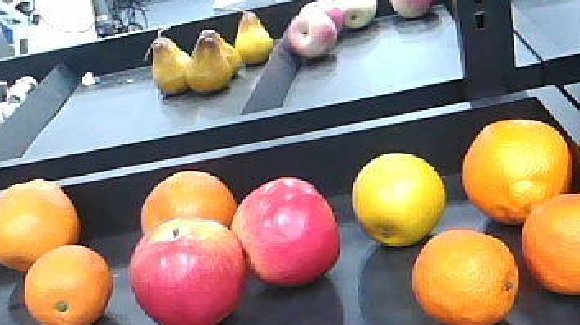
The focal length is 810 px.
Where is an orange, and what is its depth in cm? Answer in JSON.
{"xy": [518, 160], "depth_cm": 68.7}
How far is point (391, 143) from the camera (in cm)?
85.3
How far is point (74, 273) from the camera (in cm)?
70.5
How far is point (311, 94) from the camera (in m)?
1.241
